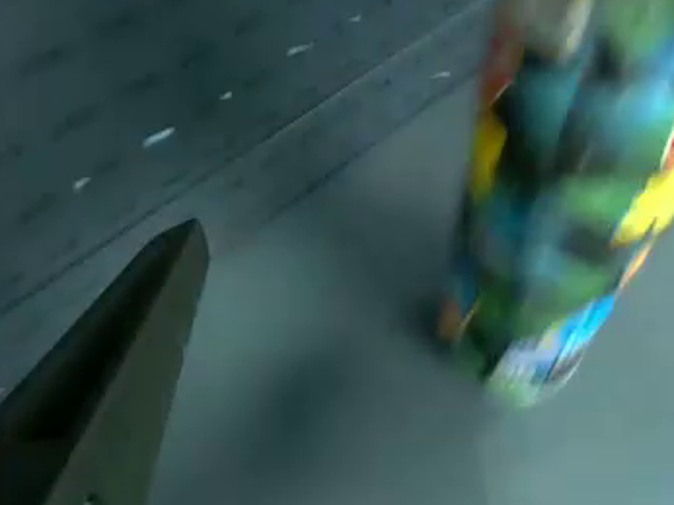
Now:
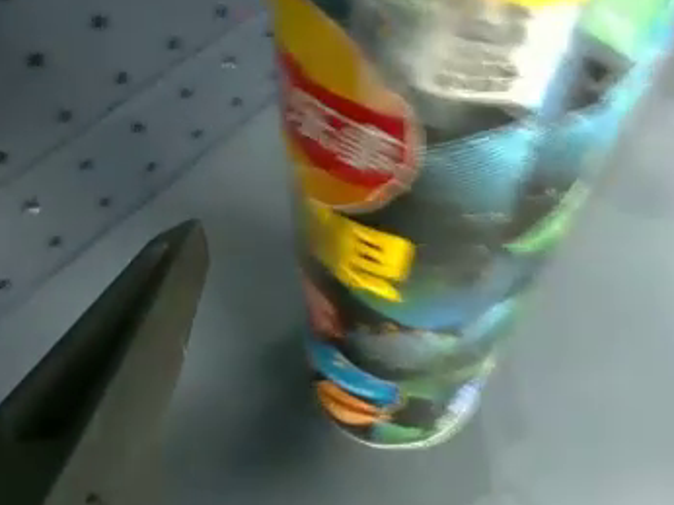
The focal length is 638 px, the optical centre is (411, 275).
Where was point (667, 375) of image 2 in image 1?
out of view
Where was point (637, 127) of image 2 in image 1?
out of view
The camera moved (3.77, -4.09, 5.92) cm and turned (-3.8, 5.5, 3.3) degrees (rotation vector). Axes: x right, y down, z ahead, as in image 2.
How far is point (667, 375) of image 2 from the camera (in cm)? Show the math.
In image 1: out of view, so can't triangulate
Depth by eye: about 25.2 cm
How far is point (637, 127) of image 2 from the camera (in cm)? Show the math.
In image 1: out of view, so can't triangulate
Depth by eye: about 32.5 cm
